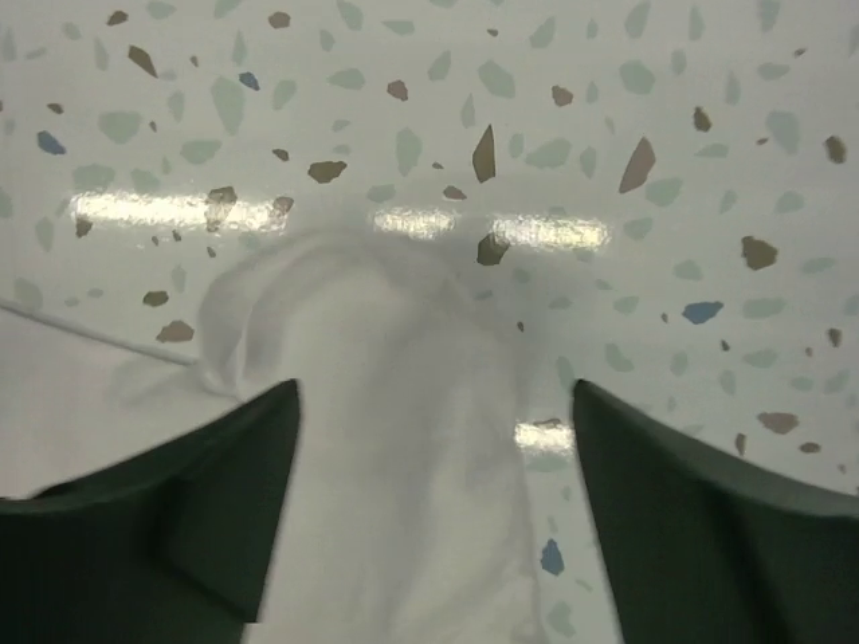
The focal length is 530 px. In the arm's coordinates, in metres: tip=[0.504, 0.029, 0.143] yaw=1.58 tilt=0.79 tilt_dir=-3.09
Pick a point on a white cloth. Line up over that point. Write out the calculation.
White cloth: at (404, 549)
Spot straight below the gripper: (447, 342)
Offset right in the image ≈ -0.023 m
Offset up in the image ≈ -0.117 m
Image right, in the arm's axes = (cos(yaw), sin(yaw)) = (cos(1.58), sin(1.58)) = (-0.009, 1.000)
Image up, in the arm's axes = (-sin(yaw), cos(yaw)) = (-1.000, -0.009)
Move = offset right × image right + offset up × image up = -0.023 × (-0.009, 1.000) + (-0.117) × (-1.000, -0.009) = (0.117, -0.022) m
Goal = tip + move = (0.504, 0.029) + (0.117, -0.022) = (0.621, 0.007) m
Length of the move = √(0.117² + (-0.022)²) = 0.119 m
Lined up before moving (within 0.02 m)? 0.119 ≥ 0.02, so no
